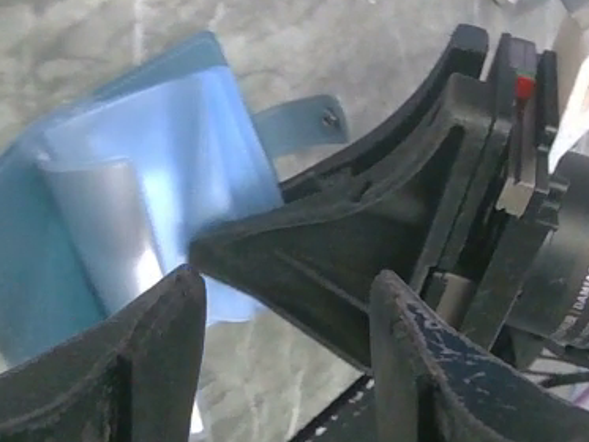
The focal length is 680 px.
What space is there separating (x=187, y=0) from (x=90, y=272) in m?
0.112

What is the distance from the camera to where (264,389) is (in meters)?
0.308

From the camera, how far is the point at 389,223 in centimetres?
19.7

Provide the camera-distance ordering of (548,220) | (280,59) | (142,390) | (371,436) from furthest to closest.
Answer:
(371,436)
(280,59)
(548,220)
(142,390)

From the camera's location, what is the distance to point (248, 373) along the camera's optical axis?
0.302 metres

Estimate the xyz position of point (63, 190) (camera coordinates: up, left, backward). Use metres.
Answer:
(0.010, 0.073, -0.217)

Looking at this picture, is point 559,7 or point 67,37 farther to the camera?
point 559,7

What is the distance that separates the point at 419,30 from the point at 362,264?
0.661ft

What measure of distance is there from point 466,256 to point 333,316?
0.179ft

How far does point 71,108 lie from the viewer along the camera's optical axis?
23.5 centimetres

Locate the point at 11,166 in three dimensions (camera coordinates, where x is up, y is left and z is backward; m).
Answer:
(0.018, 0.092, -0.223)

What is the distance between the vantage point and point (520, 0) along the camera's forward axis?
43.8cm

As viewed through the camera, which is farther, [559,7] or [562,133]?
[559,7]

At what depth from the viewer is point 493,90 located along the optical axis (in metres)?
0.175

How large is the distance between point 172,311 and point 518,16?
39.3 centimetres

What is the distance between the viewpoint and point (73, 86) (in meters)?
0.238

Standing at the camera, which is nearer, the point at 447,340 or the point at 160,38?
the point at 447,340

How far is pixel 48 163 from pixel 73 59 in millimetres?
44

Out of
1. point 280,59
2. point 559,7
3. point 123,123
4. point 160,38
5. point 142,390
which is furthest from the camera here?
point 559,7

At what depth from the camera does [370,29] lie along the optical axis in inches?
13.41

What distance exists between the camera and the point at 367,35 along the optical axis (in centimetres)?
34.0

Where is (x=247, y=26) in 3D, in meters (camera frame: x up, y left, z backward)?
(0.083, 0.020, -0.287)

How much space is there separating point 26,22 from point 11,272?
3.24 inches
